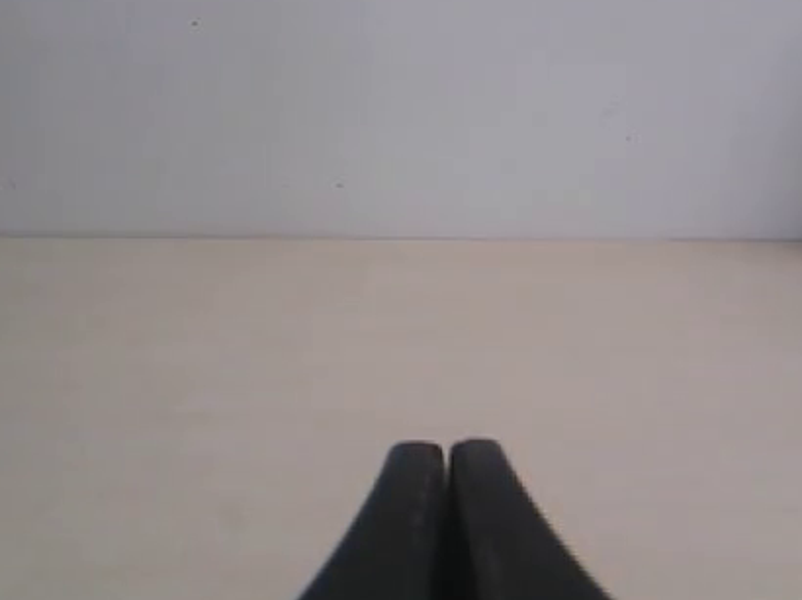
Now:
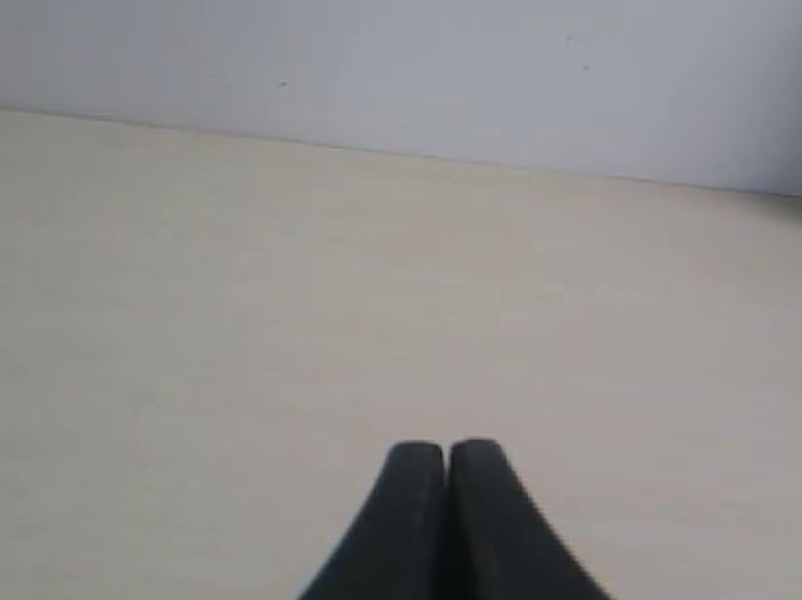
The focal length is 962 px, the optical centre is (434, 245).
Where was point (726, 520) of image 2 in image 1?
out of view
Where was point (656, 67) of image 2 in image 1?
[697, 131]
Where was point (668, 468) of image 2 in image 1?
[747, 541]
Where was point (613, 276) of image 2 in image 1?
[676, 344]
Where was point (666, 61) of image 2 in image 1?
[706, 124]
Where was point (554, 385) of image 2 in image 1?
[626, 464]
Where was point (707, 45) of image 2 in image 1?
[745, 105]
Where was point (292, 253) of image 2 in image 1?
[361, 352]
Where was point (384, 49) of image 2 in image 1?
[430, 143]
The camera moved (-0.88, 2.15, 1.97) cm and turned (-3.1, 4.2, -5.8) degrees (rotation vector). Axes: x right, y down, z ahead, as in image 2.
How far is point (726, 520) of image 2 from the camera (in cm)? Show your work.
Match in image 1: out of view, so can't triangulate
Depth: about 40.1 cm
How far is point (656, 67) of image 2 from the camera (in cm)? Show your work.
Match in image 1: (697, 131)
Lens distortion: small
Without the rotation = (697, 131) rotated by (3.1, -4.2, 5.8) degrees = (637, 104)
Shift in y = 104 - 67 = 37 px
Pixels from centre = 104 - 245 = -141 px
Depth = (focal length * move down - pixels from centre * move ahead) / shift = (962 * 2.15 - (-141) * 1.97) / 37 = (2068.3 - (-277.77)) / 37 = 2346.07 / 37 = 63.4 cm
